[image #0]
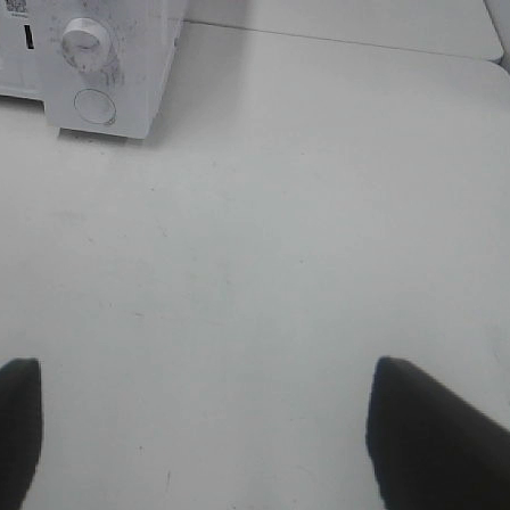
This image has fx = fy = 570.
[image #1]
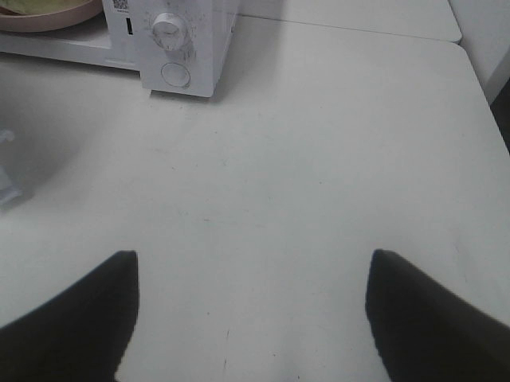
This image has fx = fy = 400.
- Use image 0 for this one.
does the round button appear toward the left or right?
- left
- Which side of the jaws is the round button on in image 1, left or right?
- left
